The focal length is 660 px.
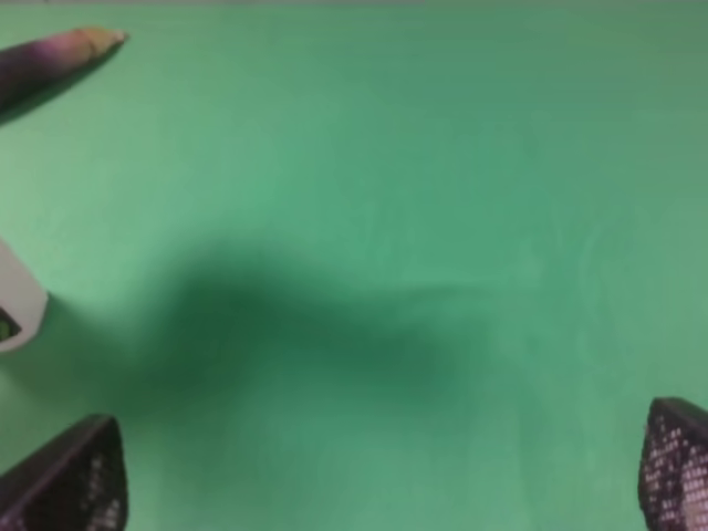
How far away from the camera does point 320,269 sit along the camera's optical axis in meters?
0.437

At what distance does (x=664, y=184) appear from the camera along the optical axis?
44.4 cm

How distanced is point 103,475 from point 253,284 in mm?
326

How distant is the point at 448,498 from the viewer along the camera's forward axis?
33.1cm

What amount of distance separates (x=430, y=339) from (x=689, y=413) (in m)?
0.286

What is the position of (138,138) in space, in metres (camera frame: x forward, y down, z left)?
(0.553, -0.108, 0.175)

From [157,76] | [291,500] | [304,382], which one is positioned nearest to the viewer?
[291,500]

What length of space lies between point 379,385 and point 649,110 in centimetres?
29.5

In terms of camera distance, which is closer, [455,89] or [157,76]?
[455,89]

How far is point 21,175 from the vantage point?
0.545 m

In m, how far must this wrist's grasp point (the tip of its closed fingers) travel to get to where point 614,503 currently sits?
0.246

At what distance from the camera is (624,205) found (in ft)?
1.432

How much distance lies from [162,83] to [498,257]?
13.95 inches

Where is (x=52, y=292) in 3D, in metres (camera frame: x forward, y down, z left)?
(0.456, 0.015, 0.203)

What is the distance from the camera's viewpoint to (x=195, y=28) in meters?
0.653

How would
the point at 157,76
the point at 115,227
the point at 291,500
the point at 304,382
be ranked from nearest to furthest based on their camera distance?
the point at 291,500, the point at 304,382, the point at 115,227, the point at 157,76

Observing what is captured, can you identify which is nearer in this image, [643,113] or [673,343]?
[673,343]

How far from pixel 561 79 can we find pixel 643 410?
0.944 ft

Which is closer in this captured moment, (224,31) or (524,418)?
(524,418)

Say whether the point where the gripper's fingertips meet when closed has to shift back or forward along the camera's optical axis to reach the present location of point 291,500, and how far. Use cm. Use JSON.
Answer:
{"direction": "forward", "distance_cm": 22.1}

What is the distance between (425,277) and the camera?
0.421m

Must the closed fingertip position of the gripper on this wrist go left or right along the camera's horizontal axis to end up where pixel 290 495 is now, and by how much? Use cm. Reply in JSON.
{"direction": "left", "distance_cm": 3.6}

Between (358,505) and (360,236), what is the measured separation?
182 millimetres

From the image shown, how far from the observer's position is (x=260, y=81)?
58.2 centimetres

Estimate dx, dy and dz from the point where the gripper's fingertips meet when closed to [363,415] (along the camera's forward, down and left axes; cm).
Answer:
(24.6, 4.9, -0.2)

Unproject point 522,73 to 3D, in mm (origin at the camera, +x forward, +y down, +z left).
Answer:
(539, -157, -137)

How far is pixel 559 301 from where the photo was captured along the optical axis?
39.6cm
